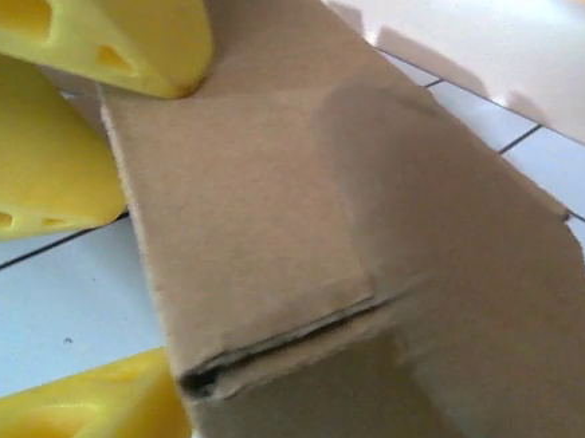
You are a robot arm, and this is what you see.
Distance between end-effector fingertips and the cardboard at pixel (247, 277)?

4.6 centimeters

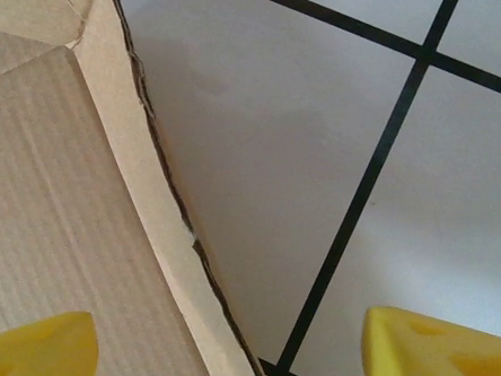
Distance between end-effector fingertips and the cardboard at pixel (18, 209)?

8.0 centimeters

